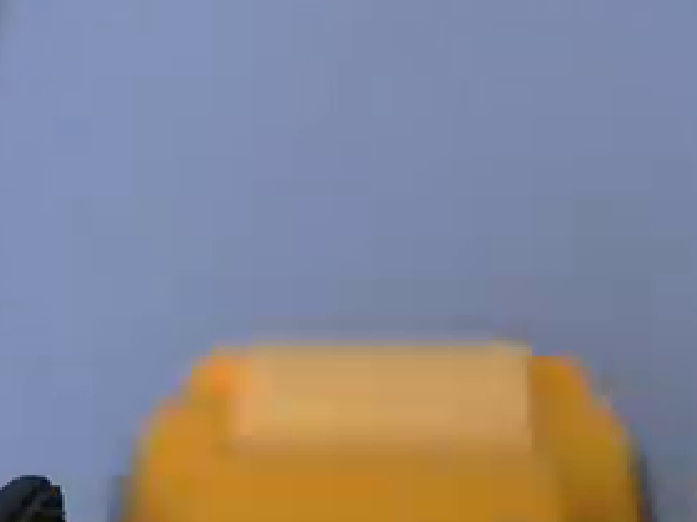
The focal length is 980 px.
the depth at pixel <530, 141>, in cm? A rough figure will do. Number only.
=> 17
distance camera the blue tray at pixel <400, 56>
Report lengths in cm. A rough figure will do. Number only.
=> 17
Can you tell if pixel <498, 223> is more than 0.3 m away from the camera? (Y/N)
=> N.
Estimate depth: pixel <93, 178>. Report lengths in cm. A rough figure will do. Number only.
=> 16
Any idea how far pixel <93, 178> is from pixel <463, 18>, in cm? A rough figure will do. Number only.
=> 7
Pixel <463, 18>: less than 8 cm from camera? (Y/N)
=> N.
